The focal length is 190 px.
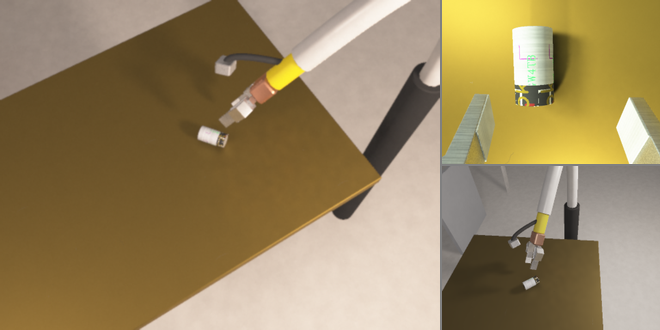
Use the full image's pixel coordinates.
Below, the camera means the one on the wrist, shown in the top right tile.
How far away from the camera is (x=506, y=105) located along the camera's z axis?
0.199 metres

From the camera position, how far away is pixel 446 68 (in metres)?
0.233

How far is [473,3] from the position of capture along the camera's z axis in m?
0.205

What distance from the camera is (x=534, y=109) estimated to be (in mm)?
186

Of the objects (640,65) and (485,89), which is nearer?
(640,65)

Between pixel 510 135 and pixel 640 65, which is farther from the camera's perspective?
pixel 510 135

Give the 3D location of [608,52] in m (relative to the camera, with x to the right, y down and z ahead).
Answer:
(0.044, -0.022, 0.153)

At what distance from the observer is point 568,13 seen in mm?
163

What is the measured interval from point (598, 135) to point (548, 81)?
0.202ft

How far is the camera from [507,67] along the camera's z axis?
0.637ft

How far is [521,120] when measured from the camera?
19.3 cm

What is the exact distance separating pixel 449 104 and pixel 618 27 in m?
0.211

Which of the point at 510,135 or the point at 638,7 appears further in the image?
the point at 510,135

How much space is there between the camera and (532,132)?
0.189 meters

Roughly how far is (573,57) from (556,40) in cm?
2.1

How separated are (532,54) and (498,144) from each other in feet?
0.387

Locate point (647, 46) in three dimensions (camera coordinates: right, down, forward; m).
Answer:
(0.068, -0.025, 0.142)

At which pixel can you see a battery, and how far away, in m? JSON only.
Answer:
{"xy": [533, 66], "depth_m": 0.146}
